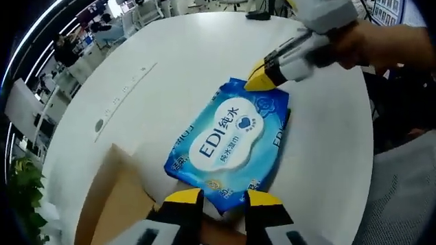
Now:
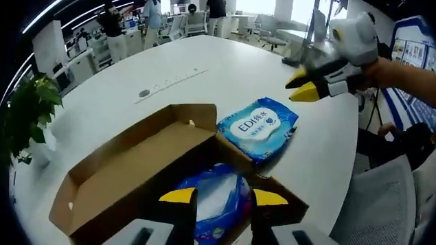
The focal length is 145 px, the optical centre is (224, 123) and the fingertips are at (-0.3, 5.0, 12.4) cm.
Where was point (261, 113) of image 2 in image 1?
[230, 112]
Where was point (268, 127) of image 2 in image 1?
[245, 136]
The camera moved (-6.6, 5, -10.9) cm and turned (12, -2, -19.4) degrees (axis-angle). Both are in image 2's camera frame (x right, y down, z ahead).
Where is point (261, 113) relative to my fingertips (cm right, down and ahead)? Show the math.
Same point in image 1: (230, 112)
Lens distortion: small
Without the rotation = (230, 112) rotated by (-12, 2, 19.4) degrees = (233, 145)
Shift in y = 145 - 113 = 32 px
Pixels from centre = 145 - 123 = 22 px
Depth = (focal length * move down - pixels from centre * move ahead) / shift = (145 * 5 - 22 * (-10.9)) / 32 = (725 - (-239.8)) / 32 = 964.8 / 32 = 30.1 cm
Right of the camera ≈ 8.0 cm
Down from the camera ≈ -2.1 cm
From the fingertips = (right, down, depth) - fingertips = (8.0, -2.1, 30.1) - (-0.3, 5.0, 12.4) = (8.3, -7.1, 17.7) cm
If I closed now, would that point be between the fingertips? no
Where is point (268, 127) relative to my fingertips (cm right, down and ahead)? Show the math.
Same point in image 1: (245, 136)
Lens distortion: small
Without the rotation = (245, 136) rotated by (-12, 2, 19.4) degrees = (240, 175)
Shift in y = 175 - 127 = 48 px
Pixels from centre = 175 - 123 = 52 px
Depth = (focal length * move down - pixels from centre * move ahead) / shift = (145 * 5 - 52 * (-10.9)) / 48 = (725 - (-566.8)) / 48 = 1291.8 / 48 = 26.9 cm
Right of the camera ≈ 8.5 cm
Down from the camera ≈ 0.8 cm
From the fingertips = (right, down, depth) - fingertips = (8.5, 0.8, 26.9) - (-0.3, 5.0, 12.4) = (8.8, -4.2, 14.5) cm
If I closed now, would that point be between the fingertips? no
